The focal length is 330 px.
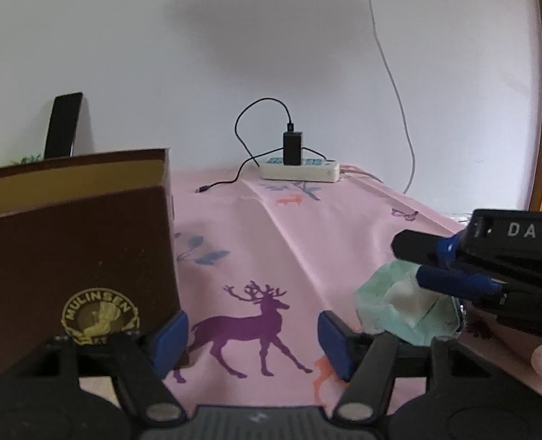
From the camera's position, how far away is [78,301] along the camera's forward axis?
0.465 feet

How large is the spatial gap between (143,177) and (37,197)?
0.127 m

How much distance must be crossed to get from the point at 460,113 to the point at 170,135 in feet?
2.774

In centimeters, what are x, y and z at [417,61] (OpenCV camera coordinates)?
(41.0, -44.8, 77.5)

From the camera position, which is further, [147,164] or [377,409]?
[147,164]

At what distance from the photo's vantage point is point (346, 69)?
736mm

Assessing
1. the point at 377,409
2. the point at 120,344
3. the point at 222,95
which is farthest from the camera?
the point at 222,95

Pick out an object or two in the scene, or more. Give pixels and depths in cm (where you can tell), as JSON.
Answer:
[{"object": "mint cloth", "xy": [404, 304]}, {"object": "brown box", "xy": [34, 261], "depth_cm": 12.6}]

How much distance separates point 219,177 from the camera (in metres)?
0.672

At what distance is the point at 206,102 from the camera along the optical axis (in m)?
0.682

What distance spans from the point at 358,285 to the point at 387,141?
65.6 cm

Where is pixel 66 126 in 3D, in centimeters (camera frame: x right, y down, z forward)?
(-42.3, -20.2, 56.9)

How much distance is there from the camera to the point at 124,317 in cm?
15.5

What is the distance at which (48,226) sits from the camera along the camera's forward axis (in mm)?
124

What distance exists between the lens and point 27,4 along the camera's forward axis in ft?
1.537

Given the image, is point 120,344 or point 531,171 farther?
point 531,171

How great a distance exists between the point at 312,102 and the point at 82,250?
703 millimetres

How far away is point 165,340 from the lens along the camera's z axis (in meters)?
0.104
